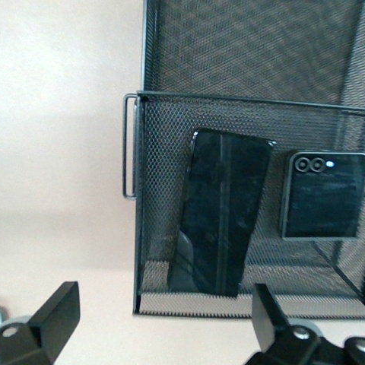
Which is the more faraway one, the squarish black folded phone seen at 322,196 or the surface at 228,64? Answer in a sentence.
Of the two, the squarish black folded phone seen at 322,196 and the surface at 228,64, the farther is the surface at 228,64.
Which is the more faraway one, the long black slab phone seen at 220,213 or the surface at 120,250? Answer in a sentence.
Of the two, the long black slab phone seen at 220,213 and the surface at 120,250, the farther is the surface at 120,250.
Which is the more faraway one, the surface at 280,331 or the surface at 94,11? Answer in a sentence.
Of the two, the surface at 280,331 and the surface at 94,11, the farther is the surface at 94,11.
